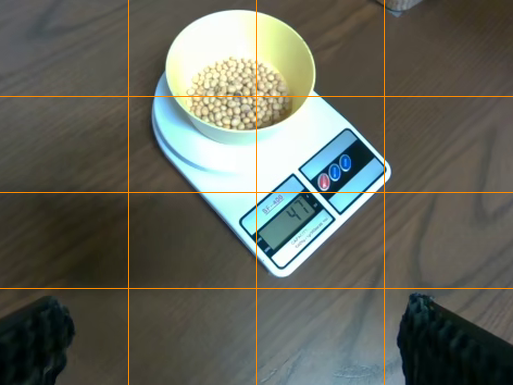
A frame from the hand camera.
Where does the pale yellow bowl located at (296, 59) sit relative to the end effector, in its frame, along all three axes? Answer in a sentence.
The pale yellow bowl located at (296, 59) is 1.9in to the right, 1.8in up and 9.9in forward.
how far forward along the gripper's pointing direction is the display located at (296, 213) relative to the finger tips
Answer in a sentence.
The display located at (296, 213) is 7.8in ahead.
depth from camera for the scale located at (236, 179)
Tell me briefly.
About 12.2in from the camera.
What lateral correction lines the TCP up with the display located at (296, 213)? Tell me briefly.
Roughly 2.0in to the right for the display located at (296, 213).
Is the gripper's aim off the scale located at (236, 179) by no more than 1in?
No.
